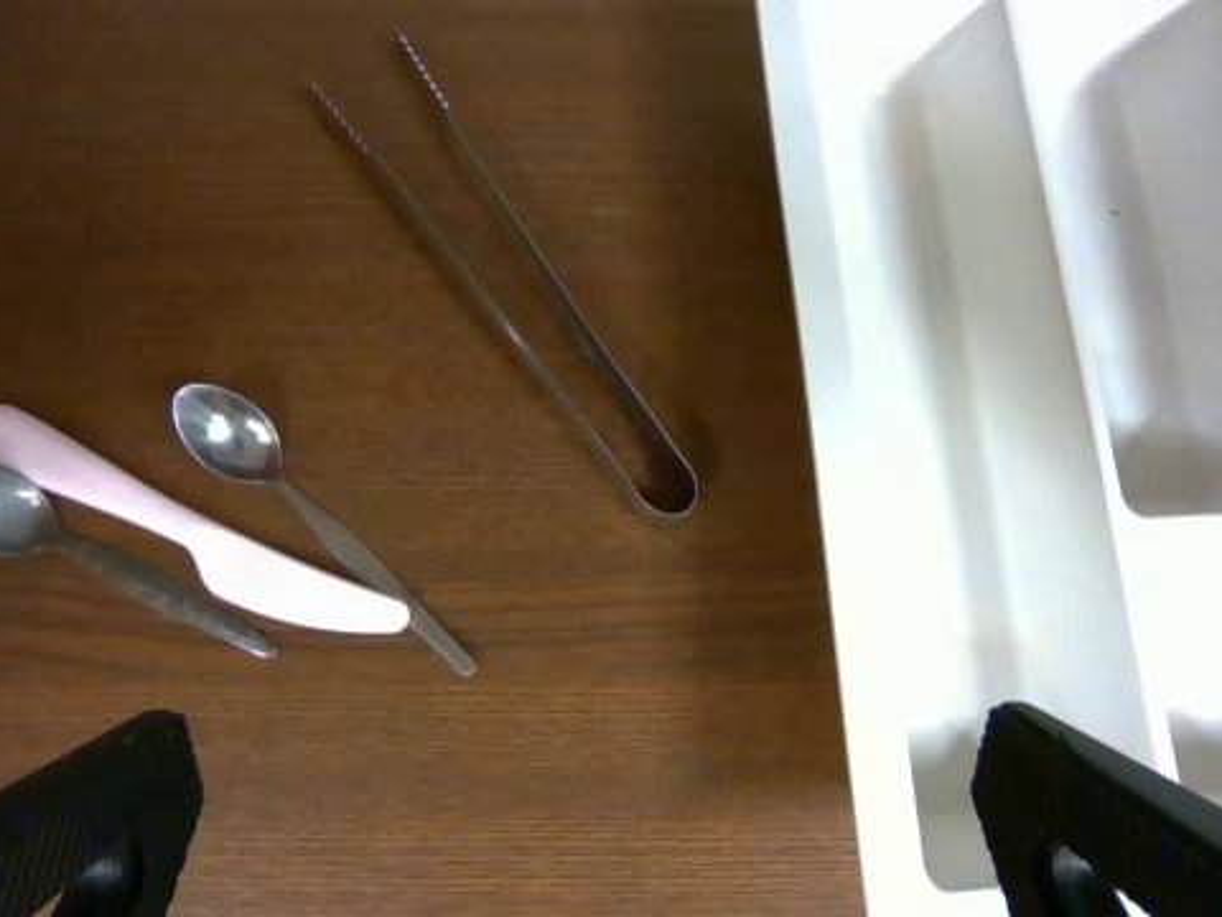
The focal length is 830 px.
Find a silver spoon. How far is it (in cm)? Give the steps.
Position in the image: (225, 429)
Edge pixels: (182, 388), (468, 674)
Span in the image = √((468 − 182)² + (674 − 388)²) = 404 px
True span ≈ 13.9 cm
Distance = focal length × true span ÷ span in the image = 830 × 13.9 ÷ 404 = 28.6 cm
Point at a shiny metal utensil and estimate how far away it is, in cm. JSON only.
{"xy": [660, 500], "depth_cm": 29.9}
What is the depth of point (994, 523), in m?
0.299
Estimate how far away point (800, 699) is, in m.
0.286
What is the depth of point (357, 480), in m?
0.298
